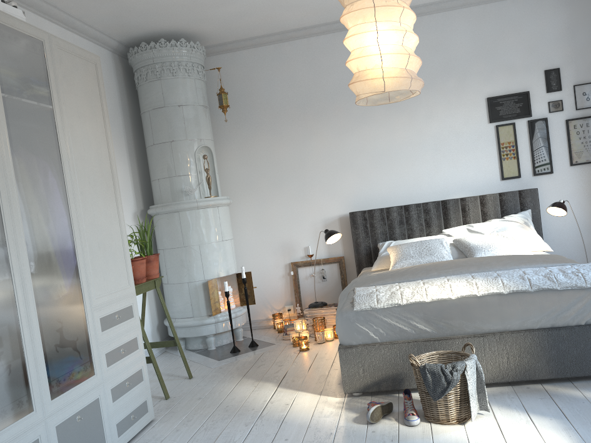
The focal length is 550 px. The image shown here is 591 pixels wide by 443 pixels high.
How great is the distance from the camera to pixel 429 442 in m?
2.52

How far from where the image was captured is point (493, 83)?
5.06 m

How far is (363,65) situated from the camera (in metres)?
2.41

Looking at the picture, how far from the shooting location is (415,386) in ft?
10.3

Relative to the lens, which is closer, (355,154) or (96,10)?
(96,10)

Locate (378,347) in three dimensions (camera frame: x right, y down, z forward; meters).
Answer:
(0.48, 0.72, 3.16)

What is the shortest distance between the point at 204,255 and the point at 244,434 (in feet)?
7.25

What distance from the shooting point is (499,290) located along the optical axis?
3.05 m

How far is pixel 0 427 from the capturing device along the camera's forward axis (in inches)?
113

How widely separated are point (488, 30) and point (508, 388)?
337 cm

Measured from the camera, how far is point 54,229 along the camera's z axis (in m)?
3.37

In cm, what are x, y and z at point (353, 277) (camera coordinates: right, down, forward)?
(57, 55, 538)

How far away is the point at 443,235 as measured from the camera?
15.9ft

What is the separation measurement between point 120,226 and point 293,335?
201cm

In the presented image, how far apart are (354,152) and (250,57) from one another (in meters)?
1.38

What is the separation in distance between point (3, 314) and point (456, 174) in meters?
3.86

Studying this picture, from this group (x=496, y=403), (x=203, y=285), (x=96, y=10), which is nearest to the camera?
(x=496, y=403)

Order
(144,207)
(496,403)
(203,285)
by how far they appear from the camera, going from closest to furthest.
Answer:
1. (496,403)
2. (203,285)
3. (144,207)

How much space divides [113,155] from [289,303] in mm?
2732

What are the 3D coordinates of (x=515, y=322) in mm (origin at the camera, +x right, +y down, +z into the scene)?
(1196, 548, 2992)

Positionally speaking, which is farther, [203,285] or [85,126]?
[203,285]

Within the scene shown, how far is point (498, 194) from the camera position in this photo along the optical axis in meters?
4.94

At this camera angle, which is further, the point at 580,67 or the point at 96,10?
the point at 580,67
